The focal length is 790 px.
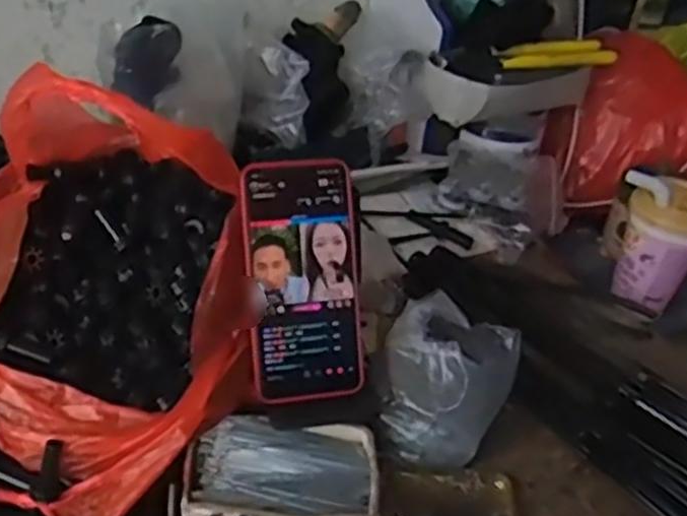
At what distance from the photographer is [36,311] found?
53.2 cm

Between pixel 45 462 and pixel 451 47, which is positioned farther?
pixel 451 47

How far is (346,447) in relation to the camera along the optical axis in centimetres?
56.6

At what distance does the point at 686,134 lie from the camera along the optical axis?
940mm

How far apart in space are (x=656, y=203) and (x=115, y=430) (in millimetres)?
557

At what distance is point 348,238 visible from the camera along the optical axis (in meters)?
0.552

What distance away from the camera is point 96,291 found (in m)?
0.555

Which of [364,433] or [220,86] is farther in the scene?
[220,86]

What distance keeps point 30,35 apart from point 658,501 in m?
0.662

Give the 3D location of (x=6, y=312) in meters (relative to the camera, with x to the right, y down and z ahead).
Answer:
(-0.229, 0.037, 0.521)

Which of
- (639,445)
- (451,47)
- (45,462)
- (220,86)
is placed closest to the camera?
(45,462)

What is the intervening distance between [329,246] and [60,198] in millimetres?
203

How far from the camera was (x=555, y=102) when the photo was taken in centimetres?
92.4

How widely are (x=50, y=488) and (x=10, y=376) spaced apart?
0.242ft

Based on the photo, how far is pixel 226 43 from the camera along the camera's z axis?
74.7 centimetres

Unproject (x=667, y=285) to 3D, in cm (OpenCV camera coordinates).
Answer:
(32.5, 2.9, 82.5)

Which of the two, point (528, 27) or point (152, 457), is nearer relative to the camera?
point (152, 457)

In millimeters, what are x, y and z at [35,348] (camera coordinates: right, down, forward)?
(-205, 60, 512)

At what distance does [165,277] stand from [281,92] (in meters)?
0.285

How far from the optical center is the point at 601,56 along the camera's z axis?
0.902 metres

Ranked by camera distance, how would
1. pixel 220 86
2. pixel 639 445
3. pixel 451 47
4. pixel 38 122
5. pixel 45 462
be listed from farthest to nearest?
pixel 451 47
pixel 220 86
pixel 639 445
pixel 38 122
pixel 45 462

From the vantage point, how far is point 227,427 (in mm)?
552

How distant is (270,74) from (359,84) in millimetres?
115
